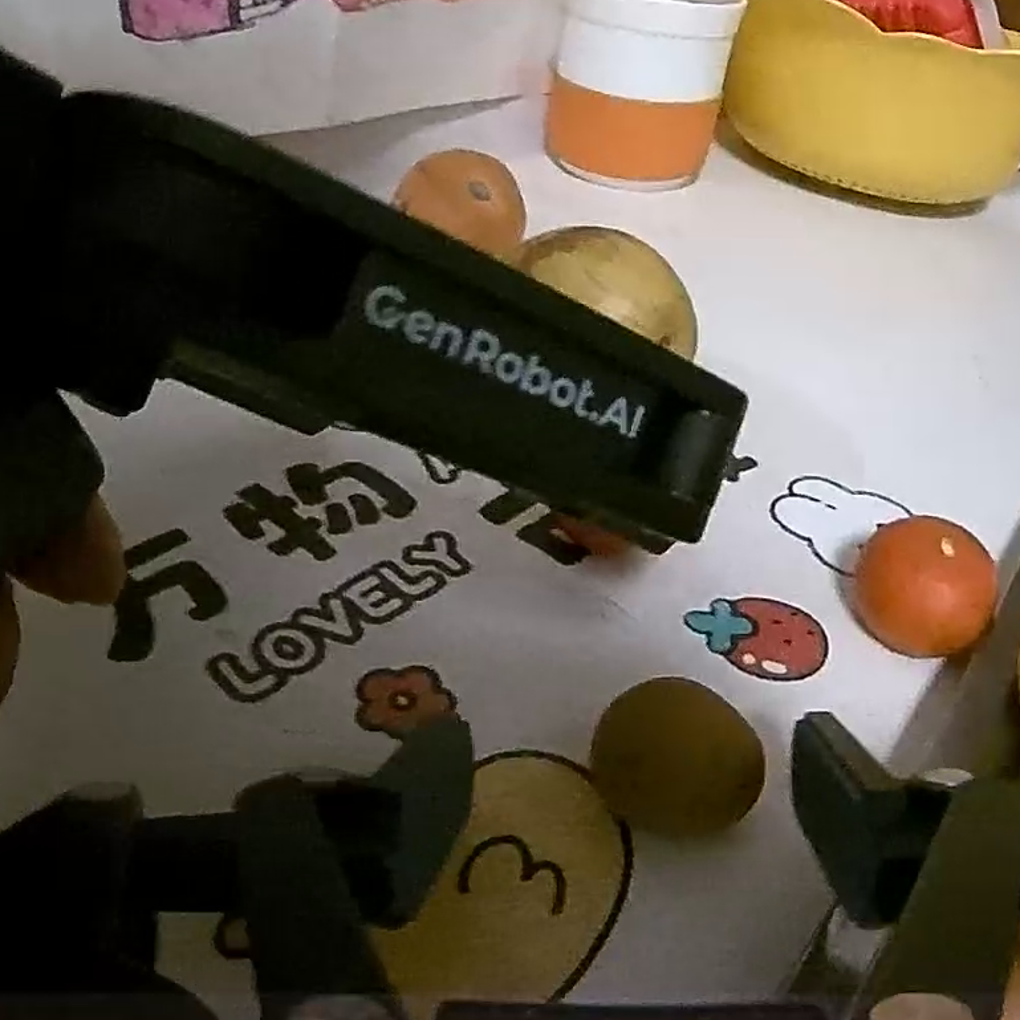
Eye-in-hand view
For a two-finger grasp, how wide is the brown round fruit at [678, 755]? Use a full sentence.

The real width of the brown round fruit at [678, 755] is roughly 3.0 centimetres.

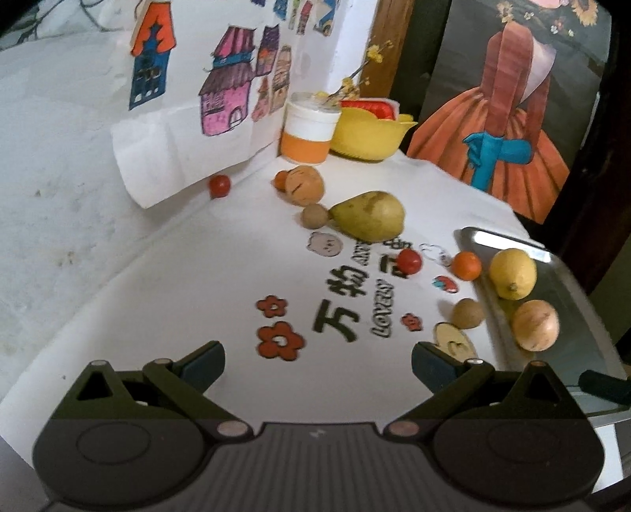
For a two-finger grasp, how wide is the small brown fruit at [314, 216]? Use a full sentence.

The real width of the small brown fruit at [314, 216] is roughly 2.8 centimetres.

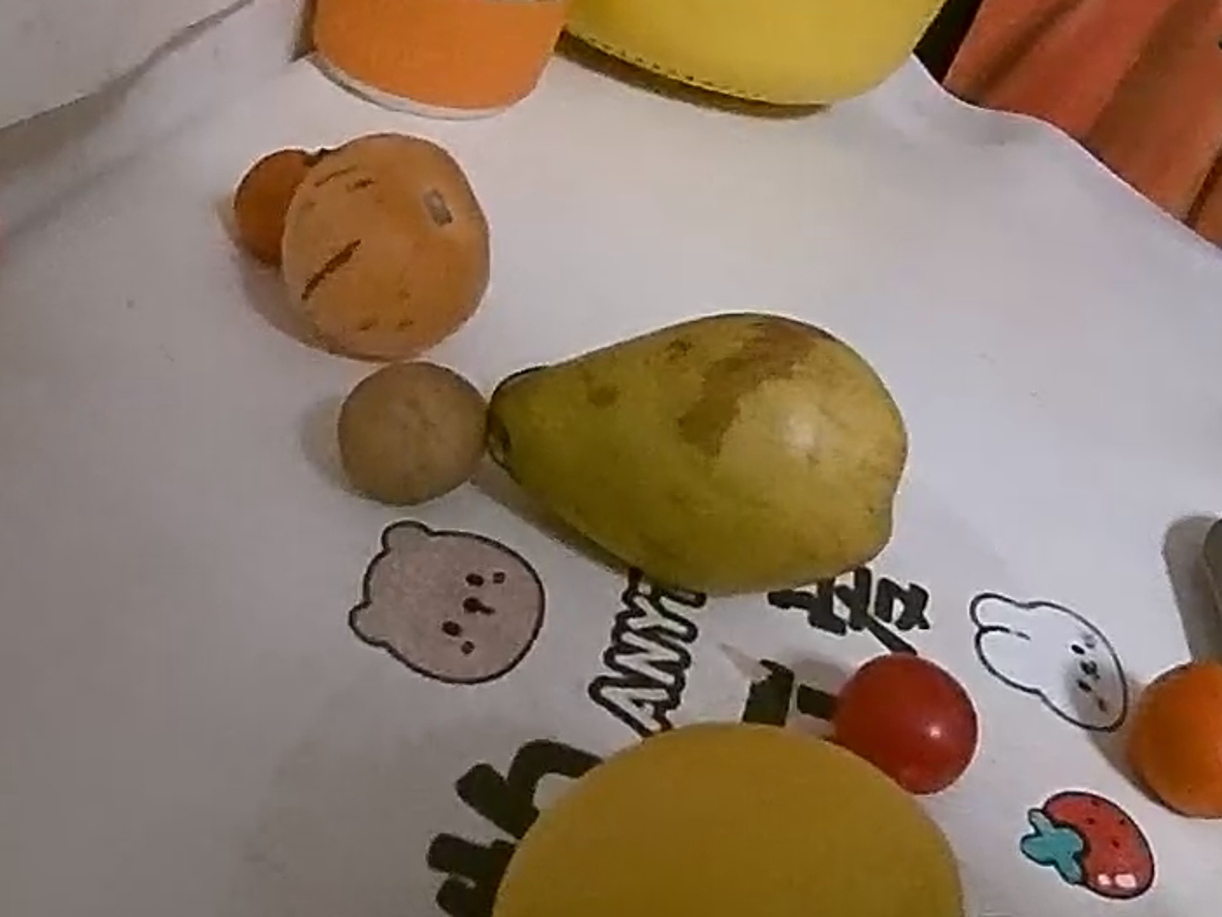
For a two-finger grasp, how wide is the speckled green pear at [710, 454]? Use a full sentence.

The real width of the speckled green pear at [710, 454] is roughly 4.9 centimetres.

